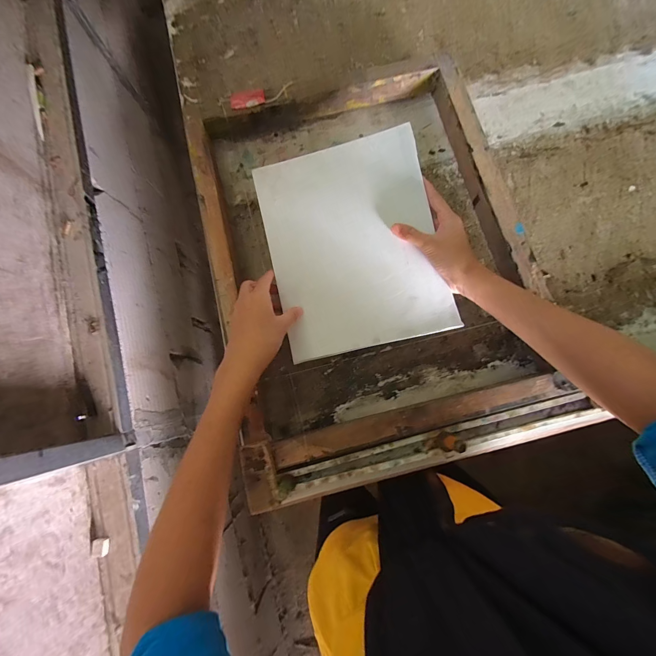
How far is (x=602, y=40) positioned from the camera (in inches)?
20.75

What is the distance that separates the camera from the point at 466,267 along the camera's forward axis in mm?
355

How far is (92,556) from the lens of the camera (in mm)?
542

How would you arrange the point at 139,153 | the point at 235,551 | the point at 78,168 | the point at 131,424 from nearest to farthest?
the point at 131,424, the point at 78,168, the point at 235,551, the point at 139,153

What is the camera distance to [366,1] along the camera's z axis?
0.55 metres

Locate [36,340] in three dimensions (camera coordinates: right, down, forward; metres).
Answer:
(-0.515, 0.021, 0.562)

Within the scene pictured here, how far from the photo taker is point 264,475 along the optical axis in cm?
33.7

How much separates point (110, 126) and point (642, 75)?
119.3 centimetres

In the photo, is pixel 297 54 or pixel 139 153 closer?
pixel 297 54

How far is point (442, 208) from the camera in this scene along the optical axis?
38.4cm

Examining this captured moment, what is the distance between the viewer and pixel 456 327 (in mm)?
380

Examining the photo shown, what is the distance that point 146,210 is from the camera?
3.145 ft

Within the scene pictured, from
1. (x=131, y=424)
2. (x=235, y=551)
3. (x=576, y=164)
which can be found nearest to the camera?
(x=576, y=164)

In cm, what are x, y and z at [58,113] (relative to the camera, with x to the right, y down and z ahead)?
(-62.1, -49.4, 73.2)

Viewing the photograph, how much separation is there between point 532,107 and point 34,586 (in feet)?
3.38

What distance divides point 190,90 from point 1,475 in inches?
23.74

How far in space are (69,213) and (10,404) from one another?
1.388ft

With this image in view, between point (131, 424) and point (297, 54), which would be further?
point (131, 424)

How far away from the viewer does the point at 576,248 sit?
1.489 feet

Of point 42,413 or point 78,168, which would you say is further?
point 78,168

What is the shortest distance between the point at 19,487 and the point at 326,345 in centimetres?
50.6

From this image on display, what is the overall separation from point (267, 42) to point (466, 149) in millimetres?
388

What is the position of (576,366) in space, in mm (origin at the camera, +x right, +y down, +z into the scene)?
(244, 38, 312)
